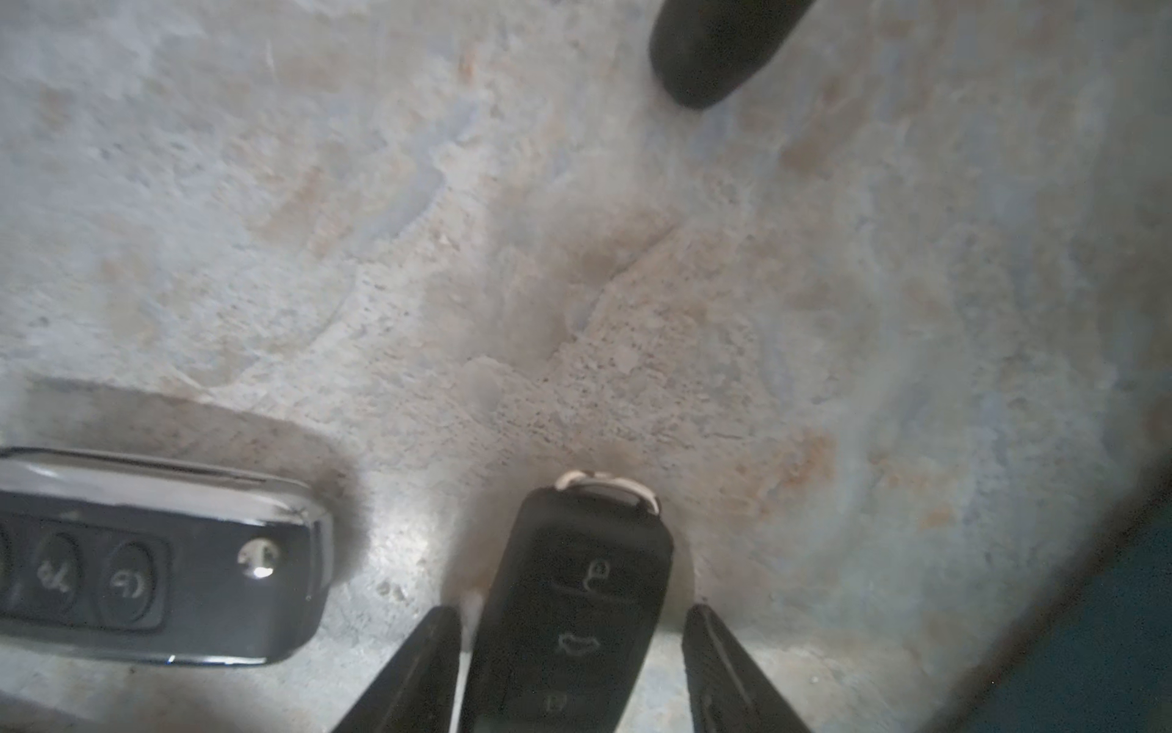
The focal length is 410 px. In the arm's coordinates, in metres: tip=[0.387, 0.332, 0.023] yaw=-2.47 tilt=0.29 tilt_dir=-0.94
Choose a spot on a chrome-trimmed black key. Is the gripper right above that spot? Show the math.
Chrome-trimmed black key: at (160, 557)
Going straight down, the gripper lands at: (573, 603)
Error right in the picture ≈ -0.075 m
Error up in the picture ≈ 0.025 m
Picture right, in the arm's axes = (cos(yaw), sin(yaw)) = (cos(-2.47), sin(-2.47)) = (-0.783, -0.622)
Picture up, in the arm's axes = (-sin(yaw), cos(yaw)) = (0.622, -0.783)
Move = error right * picture right + error up * picture up = -0.075 * (-0.783, -0.622) + 0.025 * (0.622, -0.783) = (0.074, 0.027) m
Target = tip + move = (0.387, 0.332) + (0.074, 0.027) = (0.461, 0.359) m
Distance to move = sqrt(0.074^2 + 0.027^2) = 0.079 m
Lined up (within 0.02 m)? 0.079 >= 0.02, so no
